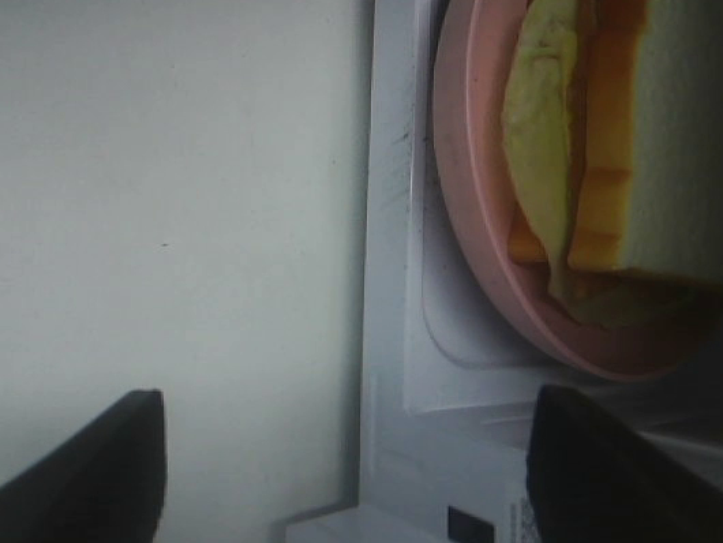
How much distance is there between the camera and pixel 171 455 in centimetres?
25.9

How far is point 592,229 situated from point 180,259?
157 millimetres

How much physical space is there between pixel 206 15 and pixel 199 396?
149 mm

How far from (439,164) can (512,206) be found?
0.04 m

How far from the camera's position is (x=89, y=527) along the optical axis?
0.09 metres

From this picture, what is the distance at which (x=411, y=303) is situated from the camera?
0.26m

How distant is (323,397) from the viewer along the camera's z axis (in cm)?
29.7

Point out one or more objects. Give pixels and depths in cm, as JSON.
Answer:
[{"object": "plate", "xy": [461, 164], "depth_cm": 23.0}, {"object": "sandwich", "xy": [609, 137], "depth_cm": 26.4}]

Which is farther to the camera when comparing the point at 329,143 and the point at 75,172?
the point at 329,143

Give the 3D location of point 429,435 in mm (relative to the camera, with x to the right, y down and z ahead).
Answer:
(25, 60, 250)

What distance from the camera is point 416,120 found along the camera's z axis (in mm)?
264

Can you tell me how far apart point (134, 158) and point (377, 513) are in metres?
0.16

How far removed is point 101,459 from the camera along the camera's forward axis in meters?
0.09

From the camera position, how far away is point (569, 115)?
272 mm

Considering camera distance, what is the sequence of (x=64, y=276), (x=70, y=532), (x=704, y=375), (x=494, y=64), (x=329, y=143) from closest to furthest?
(x=70, y=532) < (x=64, y=276) < (x=494, y=64) < (x=329, y=143) < (x=704, y=375)

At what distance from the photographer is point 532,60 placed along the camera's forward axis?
274mm

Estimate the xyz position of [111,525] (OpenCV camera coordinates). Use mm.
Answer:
(-34, 35, 94)

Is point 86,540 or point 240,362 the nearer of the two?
point 86,540
